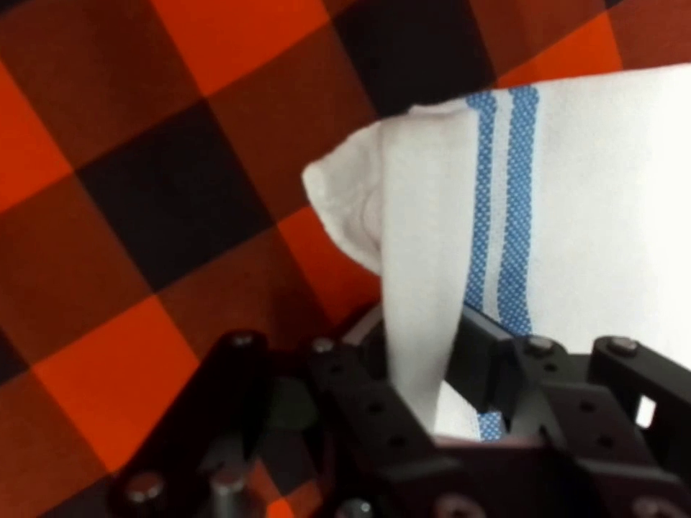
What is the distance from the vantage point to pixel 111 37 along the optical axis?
13.5 centimetres

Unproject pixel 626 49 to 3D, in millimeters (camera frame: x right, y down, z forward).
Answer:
(88, -66, 172)

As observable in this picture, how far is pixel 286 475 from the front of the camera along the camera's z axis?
0.173m

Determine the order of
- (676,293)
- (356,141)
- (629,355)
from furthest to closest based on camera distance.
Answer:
(676,293) → (356,141) → (629,355)

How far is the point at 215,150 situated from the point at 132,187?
25 millimetres

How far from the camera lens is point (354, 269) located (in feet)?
0.541

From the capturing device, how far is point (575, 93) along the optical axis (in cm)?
16.2

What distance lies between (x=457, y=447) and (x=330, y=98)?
10.1 centimetres

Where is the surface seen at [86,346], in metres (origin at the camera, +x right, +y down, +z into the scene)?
(-0.076, 0.026, 0.150)

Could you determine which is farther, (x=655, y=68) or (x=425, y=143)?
(x=655, y=68)

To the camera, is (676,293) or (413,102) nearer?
(413,102)

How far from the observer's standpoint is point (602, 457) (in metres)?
0.085

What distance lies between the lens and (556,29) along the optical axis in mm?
165

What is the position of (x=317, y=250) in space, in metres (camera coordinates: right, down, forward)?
(-0.009, -0.003, 0.161)

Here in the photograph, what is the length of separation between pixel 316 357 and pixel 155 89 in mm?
84

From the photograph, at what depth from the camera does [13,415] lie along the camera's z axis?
15.0cm

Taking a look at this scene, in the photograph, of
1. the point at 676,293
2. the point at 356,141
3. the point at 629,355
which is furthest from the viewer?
the point at 676,293

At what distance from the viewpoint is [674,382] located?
0.383ft

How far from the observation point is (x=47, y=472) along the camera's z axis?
0.511 ft

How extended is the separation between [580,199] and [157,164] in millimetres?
128

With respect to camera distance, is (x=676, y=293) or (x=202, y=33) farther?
(x=676, y=293)

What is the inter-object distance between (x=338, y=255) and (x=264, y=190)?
0.099ft

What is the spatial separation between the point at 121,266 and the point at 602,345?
12.9 centimetres
